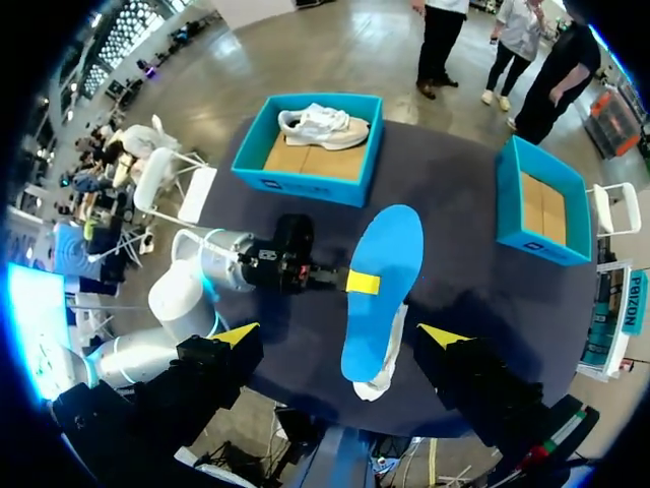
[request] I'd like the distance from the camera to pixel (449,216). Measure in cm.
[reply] 53.9
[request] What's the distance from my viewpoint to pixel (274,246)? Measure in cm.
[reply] 27.2
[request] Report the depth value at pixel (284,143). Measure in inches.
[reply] 25.8
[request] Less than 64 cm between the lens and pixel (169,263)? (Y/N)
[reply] N
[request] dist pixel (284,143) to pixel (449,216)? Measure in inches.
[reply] 22.7
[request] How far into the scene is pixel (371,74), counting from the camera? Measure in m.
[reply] 1.592
